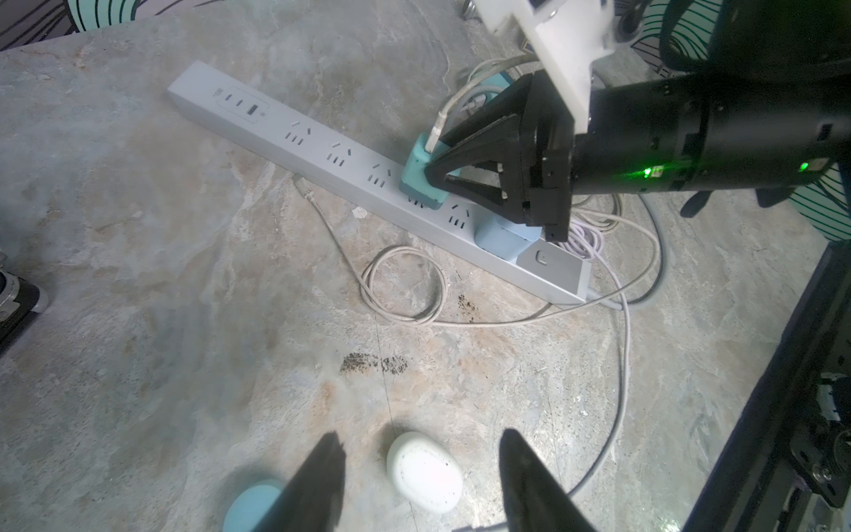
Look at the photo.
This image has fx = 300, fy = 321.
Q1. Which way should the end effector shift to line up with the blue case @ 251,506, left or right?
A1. Left.

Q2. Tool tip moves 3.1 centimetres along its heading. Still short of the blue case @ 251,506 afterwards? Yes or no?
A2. Yes.

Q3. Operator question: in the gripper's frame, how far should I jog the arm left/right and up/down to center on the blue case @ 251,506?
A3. Left by 4.4 inches; down by 5.2 inches.

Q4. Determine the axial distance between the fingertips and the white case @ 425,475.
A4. Approx. 2.7 inches.

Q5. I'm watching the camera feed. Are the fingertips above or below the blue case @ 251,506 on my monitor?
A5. Above.

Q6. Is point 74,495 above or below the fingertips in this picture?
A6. Below.

